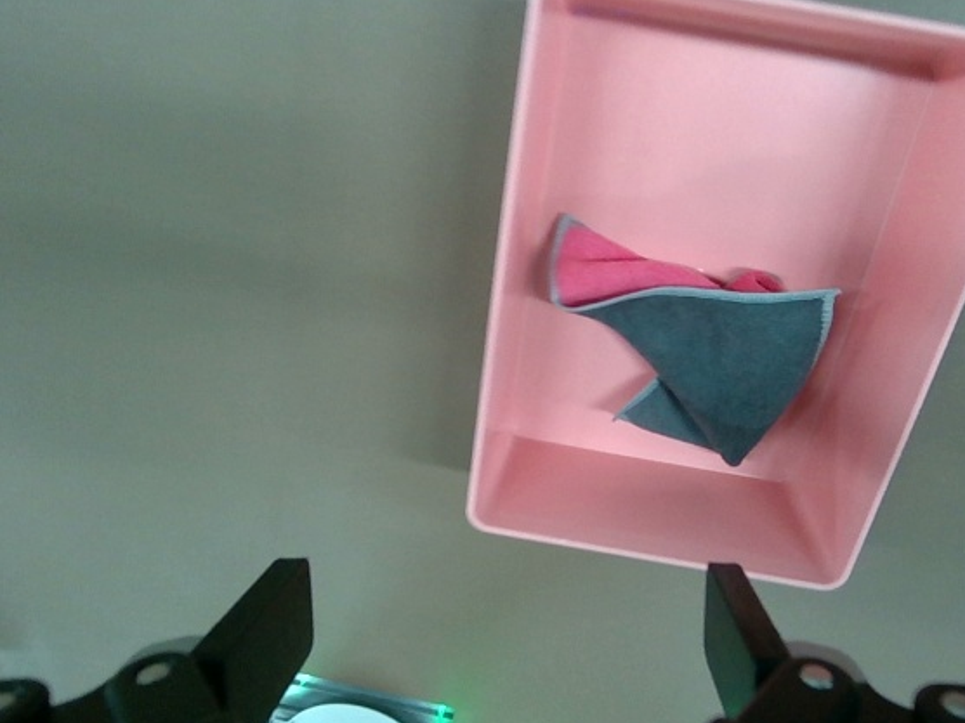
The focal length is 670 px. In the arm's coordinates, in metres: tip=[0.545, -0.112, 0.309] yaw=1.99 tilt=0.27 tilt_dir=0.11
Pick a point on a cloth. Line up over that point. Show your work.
Cloth: at (703, 358)
Spot straight below the gripper: (574, 262)
Gap right in the image ≈ 0.085 m
Gap up in the image ≈ -0.060 m
Image right, in the arm's axes = (cos(yaw), sin(yaw)) = (cos(1.99), sin(1.99)) = (-0.407, 0.913)
Image up, in the arm's axes = (-sin(yaw), cos(yaw)) = (-0.913, -0.407)
Move = gap right × image right + gap up × image up = 0.085 × (-0.407, 0.913) + (-0.060) × (-0.913, -0.407) = (0.020, 0.102) m
Goal = tip + move = (0.545, -0.112) + (0.020, 0.102) = (0.565, -0.010) m
Length of the move = √(0.020² + 0.102²) = 0.104 m
Lined up before the move (within 0.02 m)? 0.104 ≥ 0.02, so no
